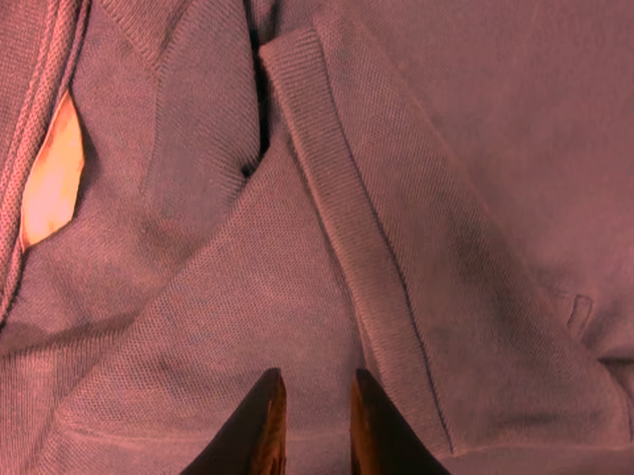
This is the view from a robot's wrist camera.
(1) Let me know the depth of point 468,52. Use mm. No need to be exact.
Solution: Point 468,52 sits about 162 mm away.
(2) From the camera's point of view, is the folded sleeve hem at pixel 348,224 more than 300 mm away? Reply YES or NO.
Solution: NO.
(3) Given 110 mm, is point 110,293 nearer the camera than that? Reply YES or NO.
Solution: NO.
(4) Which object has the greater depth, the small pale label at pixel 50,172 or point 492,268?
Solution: Point 492,268, I'd say.
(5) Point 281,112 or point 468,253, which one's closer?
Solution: Should be point 281,112.
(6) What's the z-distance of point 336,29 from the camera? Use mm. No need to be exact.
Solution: Somewhere near 141 mm.
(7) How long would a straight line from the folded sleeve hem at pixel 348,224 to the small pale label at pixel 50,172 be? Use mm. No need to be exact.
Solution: About 96 mm.
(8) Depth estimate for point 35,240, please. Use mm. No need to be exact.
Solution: The depth is 140 mm.
